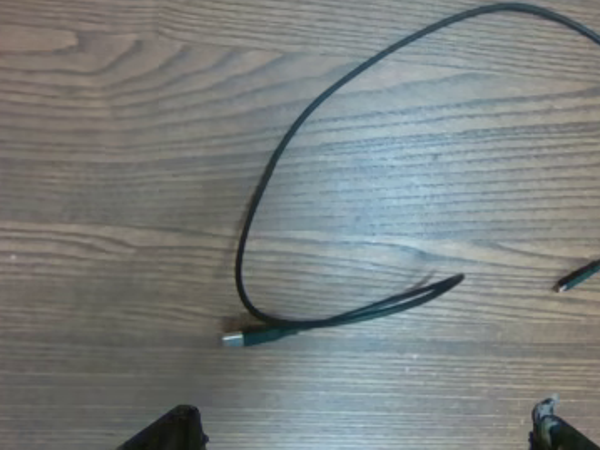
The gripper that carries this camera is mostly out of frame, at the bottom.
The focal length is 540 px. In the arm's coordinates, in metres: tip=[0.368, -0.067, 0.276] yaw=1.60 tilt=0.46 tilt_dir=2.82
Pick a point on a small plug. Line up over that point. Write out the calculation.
Small plug: pixel (594, 268)
Going straight down, the gripper lands at: (302, 283)
Gap right in the picture: about 0.216 m
Gap up in the picture: about 0.011 m
Picture right, in the arm's axes = (cos(yaw), sin(yaw)) = (cos(1.60), sin(1.60)) = (-0.029, 1.000)
Picture up, in the arm's axes = (-sin(yaw), cos(yaw)) = (-1.000, -0.029)
Move = gap right * picture right + gap up * picture up = 0.216 * (-0.029, 1.000) + 0.011 * (-1.000, -0.029) = (-0.017, 0.216) m
Goal = tip + move = (0.368, -0.067) + (-0.017, 0.216) = (0.351, 0.149) m
Length of the move = sqrt((-0.017)^2 + 0.216^2) = 0.217 m
Lined up to begin with (within 0.02 m)? 0.217 >= 0.02, so no
